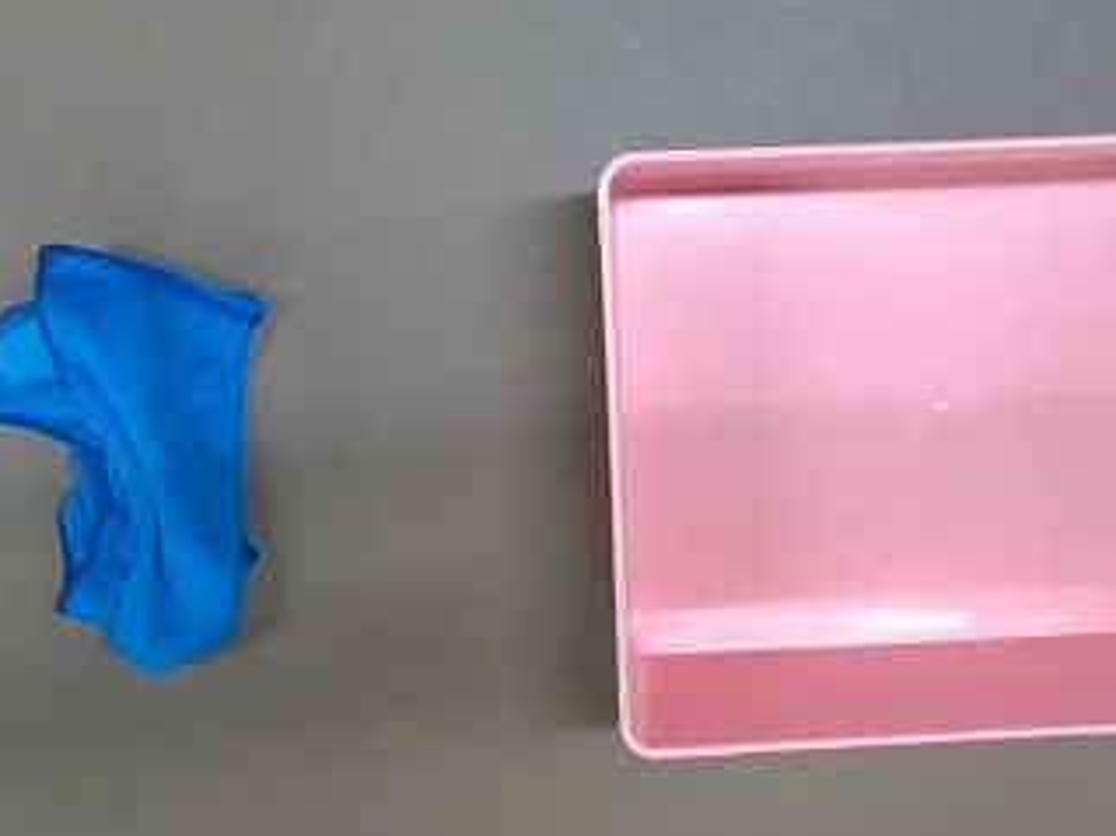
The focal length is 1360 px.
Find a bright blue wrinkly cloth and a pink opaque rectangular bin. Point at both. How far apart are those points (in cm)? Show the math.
Bright blue wrinkly cloth: at (124, 358), depth ≈ 58.9 cm
Pink opaque rectangular bin: at (1012, 438), depth ≈ 62.1 cm
Gap in the image plane ≈ 39.9 cm
Depth gap = 62.1 − 58.9 = 3.2 cm
Straight-line distance = √(gap in the image plane² + depth gap²) = √(39.9² + 3.2²) = 40.0 cm
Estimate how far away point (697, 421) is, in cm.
62.0
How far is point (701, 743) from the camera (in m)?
0.553
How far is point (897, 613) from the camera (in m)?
0.632
